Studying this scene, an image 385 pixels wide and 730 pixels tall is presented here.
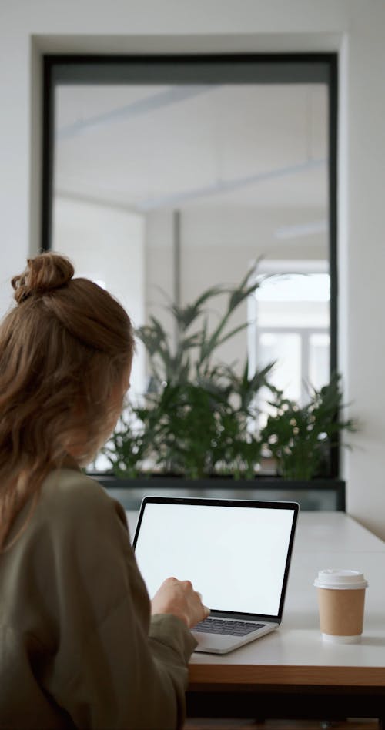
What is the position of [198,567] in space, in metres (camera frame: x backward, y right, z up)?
(-1.50, 0.01, -0.35)

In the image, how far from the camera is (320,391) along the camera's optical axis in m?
2.97

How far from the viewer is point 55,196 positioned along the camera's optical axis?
3.30 metres

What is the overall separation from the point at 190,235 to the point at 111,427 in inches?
97.0

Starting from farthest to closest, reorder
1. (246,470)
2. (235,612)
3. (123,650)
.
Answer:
(246,470) > (235,612) > (123,650)

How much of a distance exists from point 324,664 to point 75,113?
2643mm

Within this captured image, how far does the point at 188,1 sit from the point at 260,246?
92 cm

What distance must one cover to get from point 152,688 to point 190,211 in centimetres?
278

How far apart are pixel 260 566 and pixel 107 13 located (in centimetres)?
228

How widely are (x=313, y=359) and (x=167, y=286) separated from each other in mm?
645

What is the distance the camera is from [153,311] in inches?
131

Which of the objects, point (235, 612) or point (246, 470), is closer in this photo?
point (235, 612)

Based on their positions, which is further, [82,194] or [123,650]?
[82,194]

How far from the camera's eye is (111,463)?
303cm

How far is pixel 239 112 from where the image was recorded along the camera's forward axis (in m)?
3.41

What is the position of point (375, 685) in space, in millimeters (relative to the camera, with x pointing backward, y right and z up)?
(-1175, 248, -435)

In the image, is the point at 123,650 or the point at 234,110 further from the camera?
the point at 234,110

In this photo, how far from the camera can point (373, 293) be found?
9.77 feet

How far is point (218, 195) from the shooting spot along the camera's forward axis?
12.1ft

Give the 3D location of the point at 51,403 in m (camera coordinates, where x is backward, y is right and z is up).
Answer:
(-0.99, -0.16, -0.04)

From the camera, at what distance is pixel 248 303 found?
11.3 feet

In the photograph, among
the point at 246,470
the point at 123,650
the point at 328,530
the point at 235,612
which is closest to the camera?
the point at 123,650

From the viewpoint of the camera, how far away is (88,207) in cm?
400
